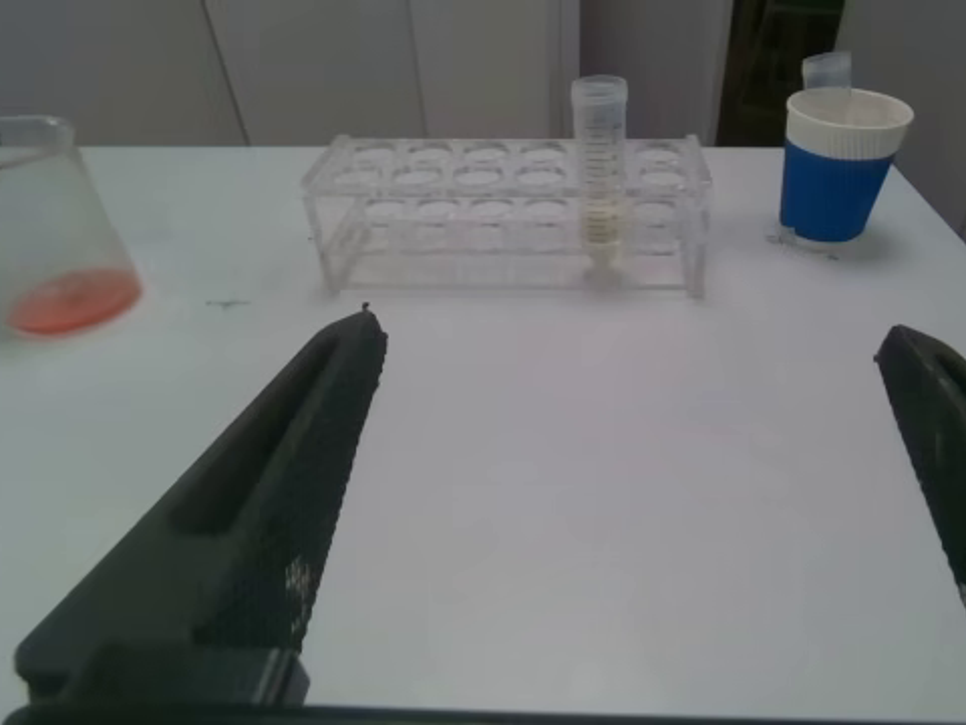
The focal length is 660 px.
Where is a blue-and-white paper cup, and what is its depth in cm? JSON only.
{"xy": [834, 113], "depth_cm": 43.5}
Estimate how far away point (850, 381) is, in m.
0.352
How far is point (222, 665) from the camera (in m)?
0.062
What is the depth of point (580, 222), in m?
0.392
